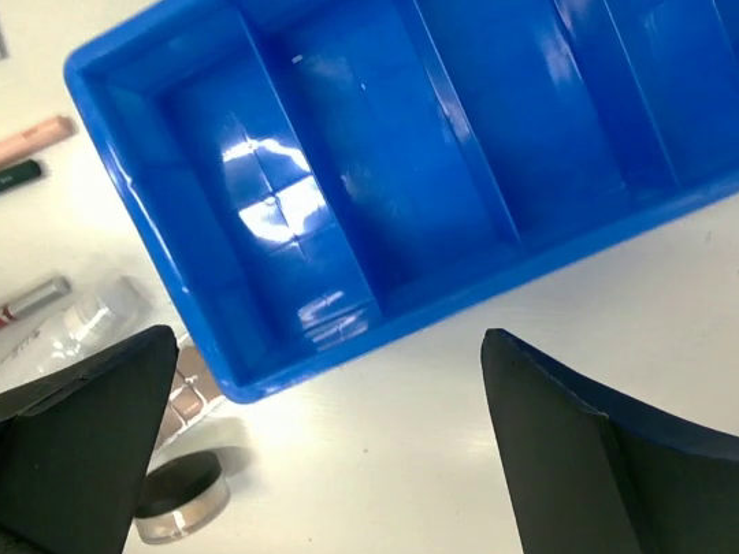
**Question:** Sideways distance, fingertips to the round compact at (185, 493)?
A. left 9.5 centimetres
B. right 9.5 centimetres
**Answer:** A

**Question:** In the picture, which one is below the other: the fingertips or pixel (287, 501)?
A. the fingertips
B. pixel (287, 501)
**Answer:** B

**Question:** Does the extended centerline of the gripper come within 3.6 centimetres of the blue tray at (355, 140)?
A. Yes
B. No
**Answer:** B

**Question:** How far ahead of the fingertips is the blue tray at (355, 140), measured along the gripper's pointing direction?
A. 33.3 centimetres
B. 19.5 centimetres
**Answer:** B

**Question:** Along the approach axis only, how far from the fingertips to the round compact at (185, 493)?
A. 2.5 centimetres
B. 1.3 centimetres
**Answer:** A

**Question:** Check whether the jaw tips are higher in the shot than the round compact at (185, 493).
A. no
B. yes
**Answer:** B

